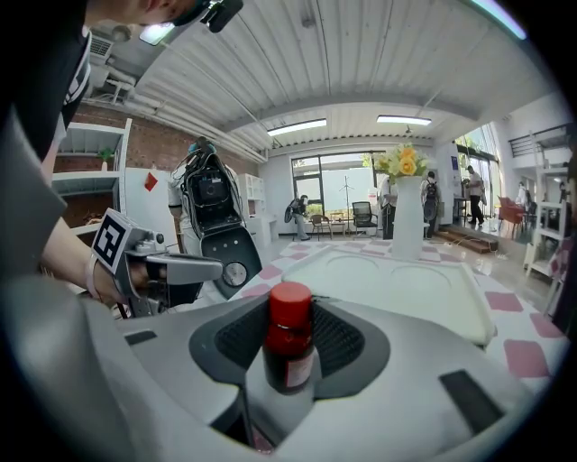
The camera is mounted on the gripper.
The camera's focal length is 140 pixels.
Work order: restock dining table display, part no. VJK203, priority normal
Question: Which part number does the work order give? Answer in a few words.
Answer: VJK203

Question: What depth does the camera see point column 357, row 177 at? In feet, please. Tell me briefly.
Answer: The depth is 12.8ft.

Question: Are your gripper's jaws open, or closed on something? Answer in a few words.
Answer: Closed on something

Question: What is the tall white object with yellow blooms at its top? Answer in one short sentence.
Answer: It is a white vase holding yellow flowers.

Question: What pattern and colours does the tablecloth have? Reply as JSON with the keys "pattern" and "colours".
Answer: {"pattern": "checked", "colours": ["pink", "white"]}

